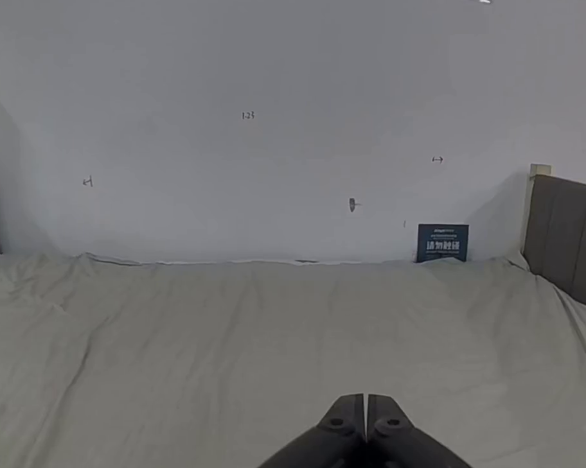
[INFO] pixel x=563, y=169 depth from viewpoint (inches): 41
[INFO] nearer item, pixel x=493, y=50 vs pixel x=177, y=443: pixel x=177, y=443
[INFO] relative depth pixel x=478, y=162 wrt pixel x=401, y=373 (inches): 20
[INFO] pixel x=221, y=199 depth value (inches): 48
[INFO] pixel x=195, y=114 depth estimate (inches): 46
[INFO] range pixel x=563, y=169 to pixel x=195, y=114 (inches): 51
